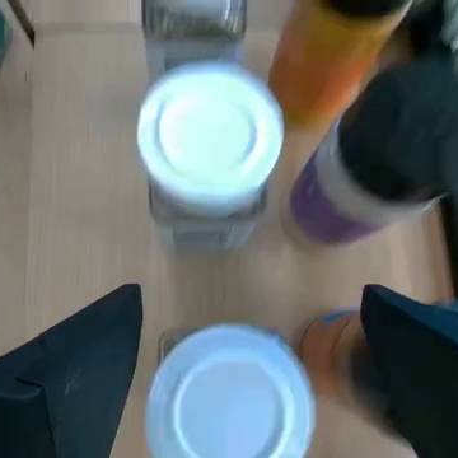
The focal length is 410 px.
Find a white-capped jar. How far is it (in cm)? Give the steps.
Position in the image: (211, 125)
Endpoints: (140, 156), (277, 156)
Apparent size = 277 - 140 = 137 px
Real size ≈ 4.1 cm
Depth = focal length × real size / apparent size = 410 × 4.1 / 137 = 12.3 cm
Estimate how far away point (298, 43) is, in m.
0.185
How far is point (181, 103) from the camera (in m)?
0.126
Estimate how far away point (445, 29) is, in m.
0.276
